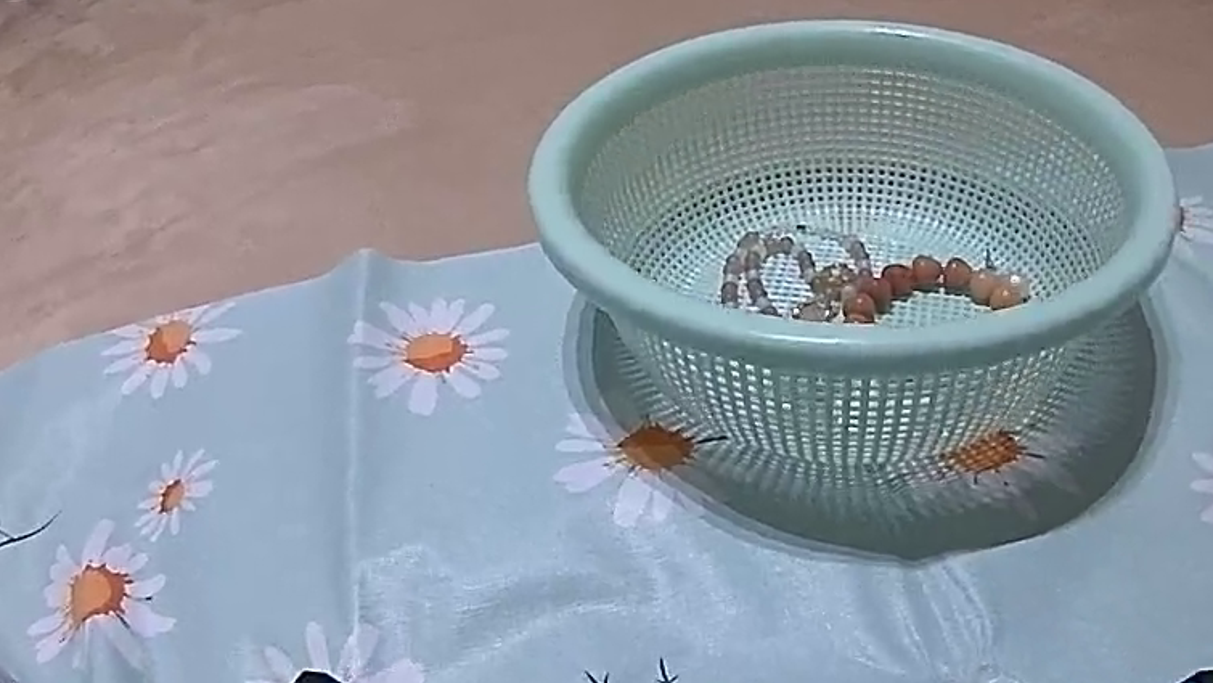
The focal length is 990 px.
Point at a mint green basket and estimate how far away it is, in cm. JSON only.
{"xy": [897, 137], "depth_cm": 40.0}
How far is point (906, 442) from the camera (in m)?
0.290
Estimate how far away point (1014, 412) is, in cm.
30.3
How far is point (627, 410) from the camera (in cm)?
32.6
